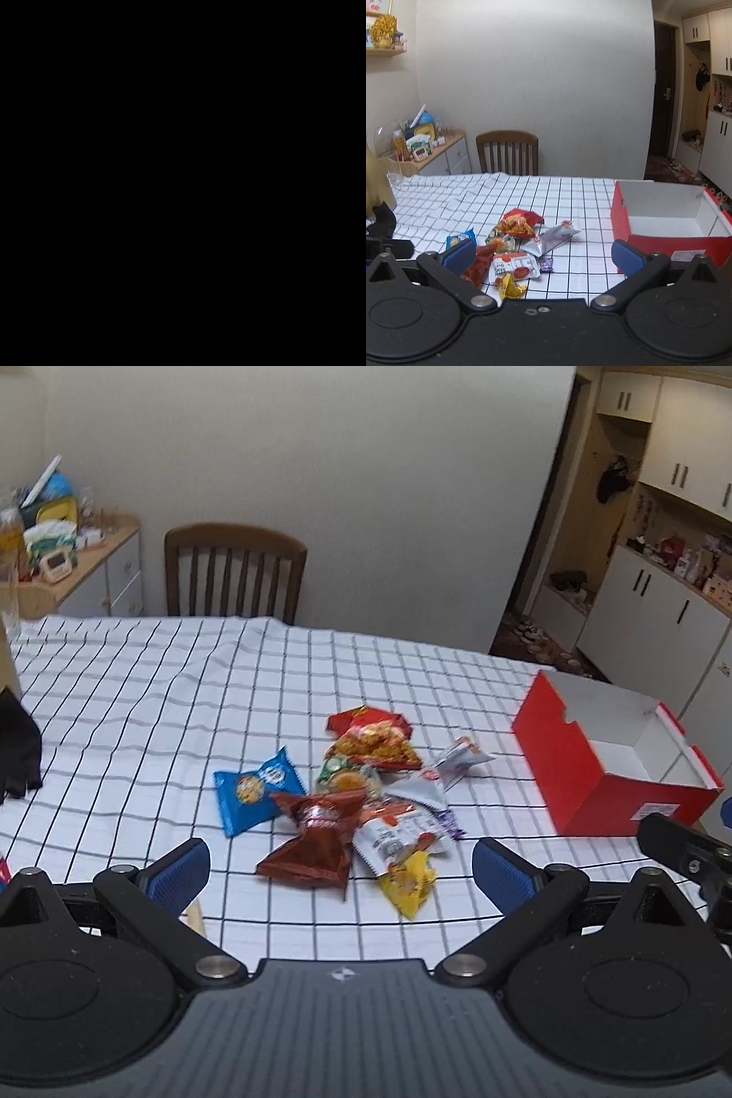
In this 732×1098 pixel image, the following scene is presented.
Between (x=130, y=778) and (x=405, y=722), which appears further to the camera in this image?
(x=405, y=722)

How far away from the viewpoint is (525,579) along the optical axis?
3082 millimetres

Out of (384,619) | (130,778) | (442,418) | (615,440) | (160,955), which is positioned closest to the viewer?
(160,955)

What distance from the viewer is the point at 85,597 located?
73.5 cm

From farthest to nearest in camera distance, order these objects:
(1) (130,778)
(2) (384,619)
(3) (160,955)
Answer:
(2) (384,619), (1) (130,778), (3) (160,955)

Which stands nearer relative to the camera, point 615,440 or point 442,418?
point 442,418

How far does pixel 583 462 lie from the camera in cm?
232.7

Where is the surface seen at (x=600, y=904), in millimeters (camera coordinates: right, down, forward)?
(56, 40, 82)

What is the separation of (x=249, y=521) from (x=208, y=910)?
45.63 inches

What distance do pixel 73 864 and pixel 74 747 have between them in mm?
161

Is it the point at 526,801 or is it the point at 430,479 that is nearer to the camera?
the point at 526,801

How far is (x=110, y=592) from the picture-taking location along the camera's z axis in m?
0.895

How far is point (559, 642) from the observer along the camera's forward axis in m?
2.826

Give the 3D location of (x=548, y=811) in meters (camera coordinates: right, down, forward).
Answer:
(0.232, 0.098, 0.492)

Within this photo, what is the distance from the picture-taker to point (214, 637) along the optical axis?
2.085 ft

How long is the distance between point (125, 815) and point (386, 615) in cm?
122.2

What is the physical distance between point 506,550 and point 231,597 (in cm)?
95.7

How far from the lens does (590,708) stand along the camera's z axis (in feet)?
1.968

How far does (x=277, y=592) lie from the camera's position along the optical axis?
1.222 m

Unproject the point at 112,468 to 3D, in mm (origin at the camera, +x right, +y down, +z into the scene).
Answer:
(-742, -797, 902)

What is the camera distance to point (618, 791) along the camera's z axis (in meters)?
0.411

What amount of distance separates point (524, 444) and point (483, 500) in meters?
0.263

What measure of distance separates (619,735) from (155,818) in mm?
707
